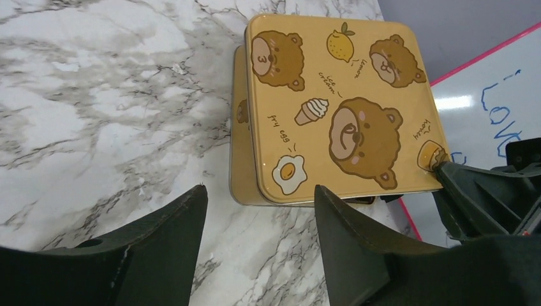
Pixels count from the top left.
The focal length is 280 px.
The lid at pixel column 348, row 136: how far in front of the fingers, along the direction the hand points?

Along the tool axis, the lid at pixel column 348, row 136 sits beyond the tool tip by 9.1 centimeters.

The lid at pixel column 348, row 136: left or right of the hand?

Measured against the claw, the lid at pixel column 348, row 136 lies right.

